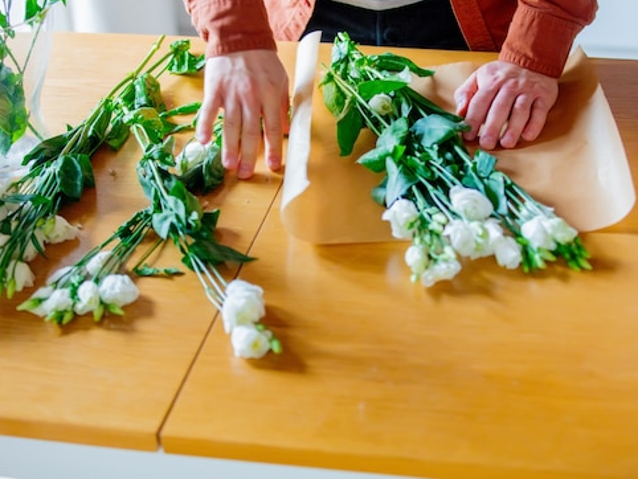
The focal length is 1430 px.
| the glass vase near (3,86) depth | 193cm. |
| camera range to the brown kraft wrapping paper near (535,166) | 196cm. |
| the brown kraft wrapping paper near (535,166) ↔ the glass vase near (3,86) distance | 73cm. |
